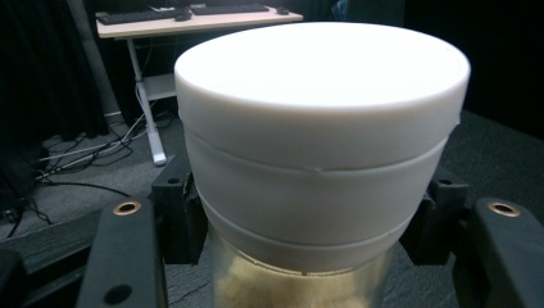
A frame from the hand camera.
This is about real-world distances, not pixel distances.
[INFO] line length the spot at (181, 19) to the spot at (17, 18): 0.9 m
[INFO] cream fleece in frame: no
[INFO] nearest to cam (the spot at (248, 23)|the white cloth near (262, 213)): not in the image
